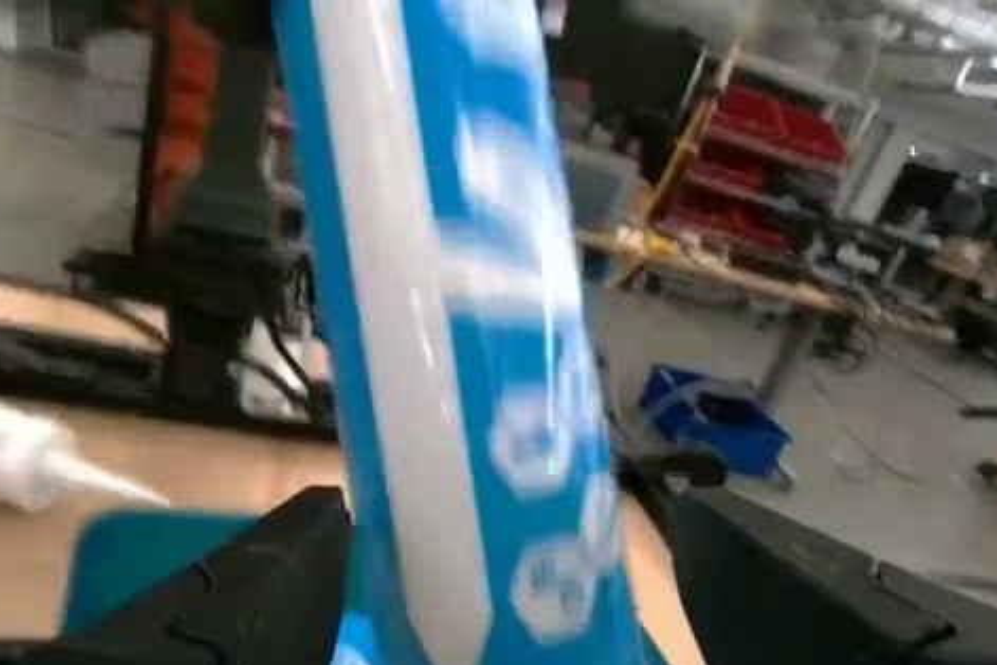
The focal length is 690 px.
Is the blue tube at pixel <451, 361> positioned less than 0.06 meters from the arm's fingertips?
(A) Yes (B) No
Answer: A
